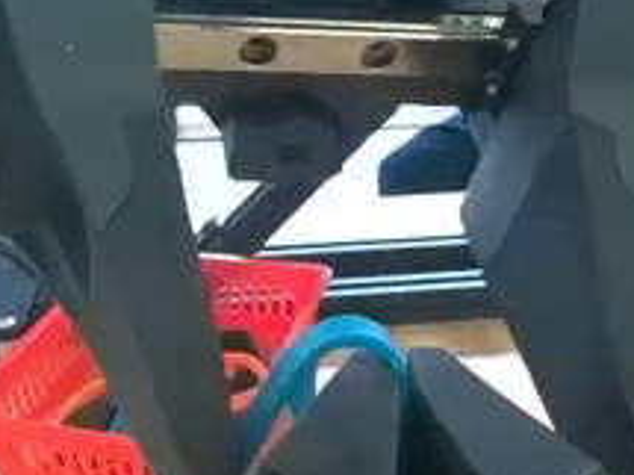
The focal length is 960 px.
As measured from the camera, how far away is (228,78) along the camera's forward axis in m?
0.162

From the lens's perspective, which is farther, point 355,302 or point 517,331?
point 355,302

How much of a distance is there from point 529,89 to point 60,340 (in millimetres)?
318

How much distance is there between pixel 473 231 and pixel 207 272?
0.317 metres

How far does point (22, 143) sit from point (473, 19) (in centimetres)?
7.6

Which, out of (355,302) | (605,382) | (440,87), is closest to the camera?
(605,382)

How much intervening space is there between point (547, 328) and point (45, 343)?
1.035 ft

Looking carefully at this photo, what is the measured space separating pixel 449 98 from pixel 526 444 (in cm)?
9.9

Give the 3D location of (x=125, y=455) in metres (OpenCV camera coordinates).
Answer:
(-0.069, 0.078, 0.343)

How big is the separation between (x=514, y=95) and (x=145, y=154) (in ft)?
0.223

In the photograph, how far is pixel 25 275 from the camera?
521 millimetres

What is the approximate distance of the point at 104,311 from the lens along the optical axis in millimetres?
111

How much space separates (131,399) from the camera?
4.37 inches

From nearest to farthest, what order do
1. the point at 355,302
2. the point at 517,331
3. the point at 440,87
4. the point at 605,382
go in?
the point at 605,382
the point at 517,331
the point at 440,87
the point at 355,302

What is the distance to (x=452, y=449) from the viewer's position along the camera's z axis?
80 millimetres

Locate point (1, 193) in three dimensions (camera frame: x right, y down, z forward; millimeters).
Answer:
(-48, -7, 145)

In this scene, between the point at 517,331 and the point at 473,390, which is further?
the point at 517,331

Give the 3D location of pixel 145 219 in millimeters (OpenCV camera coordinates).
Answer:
(-20, -2, 113)

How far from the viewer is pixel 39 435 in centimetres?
35.1

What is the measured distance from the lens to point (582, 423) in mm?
126

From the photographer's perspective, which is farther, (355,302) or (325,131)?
(355,302)

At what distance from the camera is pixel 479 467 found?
7.6cm

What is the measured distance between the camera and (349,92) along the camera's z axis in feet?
0.555
